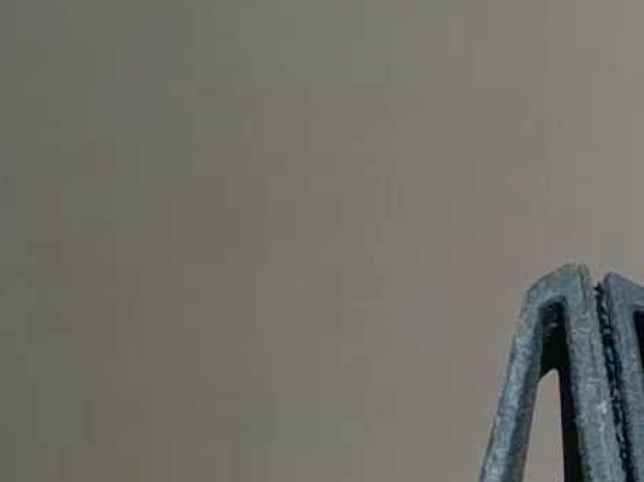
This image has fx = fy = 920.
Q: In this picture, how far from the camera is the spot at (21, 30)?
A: Depth: 424 mm.
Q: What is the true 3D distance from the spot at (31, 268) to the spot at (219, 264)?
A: Roughly 96 mm.
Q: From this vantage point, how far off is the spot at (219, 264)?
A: Maybe 469 mm.
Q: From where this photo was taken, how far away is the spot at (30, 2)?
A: Roughly 417 mm.
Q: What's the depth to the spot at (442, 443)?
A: Roughly 508 mm.
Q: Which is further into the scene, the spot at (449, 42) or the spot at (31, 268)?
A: The more distant is the spot at (31, 268).
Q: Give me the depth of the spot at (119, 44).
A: Roughly 418 mm.
